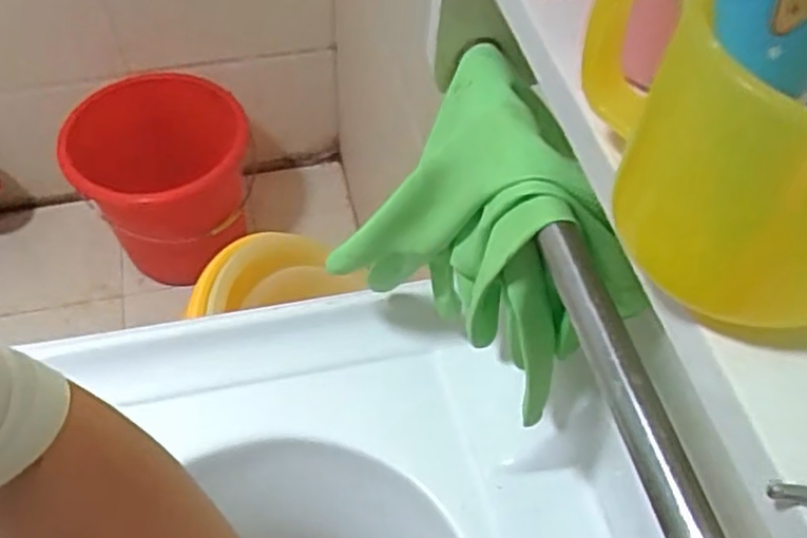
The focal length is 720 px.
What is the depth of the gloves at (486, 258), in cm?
42.1
